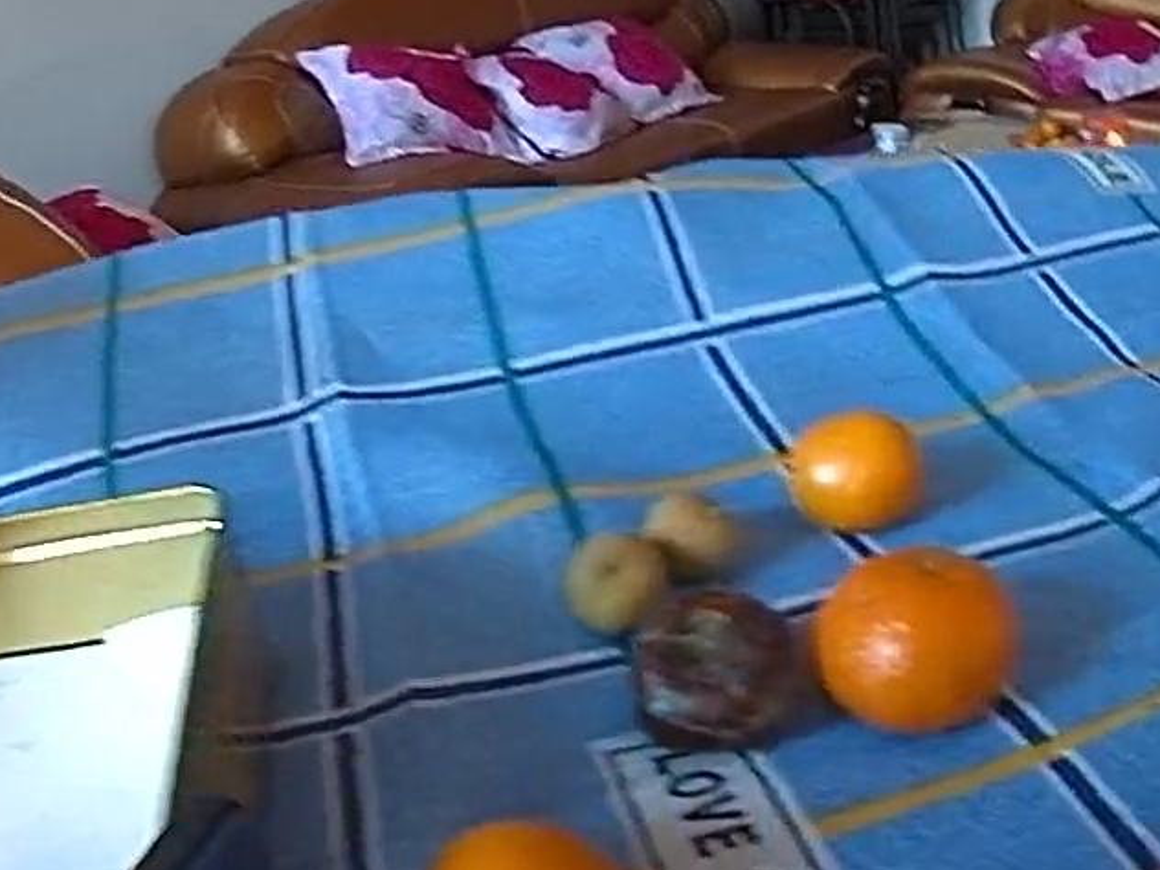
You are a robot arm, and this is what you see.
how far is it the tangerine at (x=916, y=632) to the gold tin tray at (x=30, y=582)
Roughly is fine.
10 in
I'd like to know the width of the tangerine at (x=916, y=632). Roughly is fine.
2 in
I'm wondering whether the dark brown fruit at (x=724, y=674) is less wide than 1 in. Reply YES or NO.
NO
